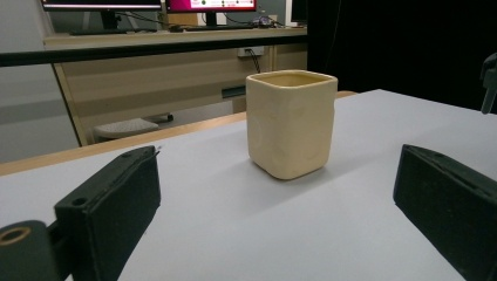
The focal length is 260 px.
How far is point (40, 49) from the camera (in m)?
1.03
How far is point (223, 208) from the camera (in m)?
0.25
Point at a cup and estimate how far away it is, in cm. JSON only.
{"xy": [291, 123], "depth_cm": 25.5}
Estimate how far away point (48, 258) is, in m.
0.05
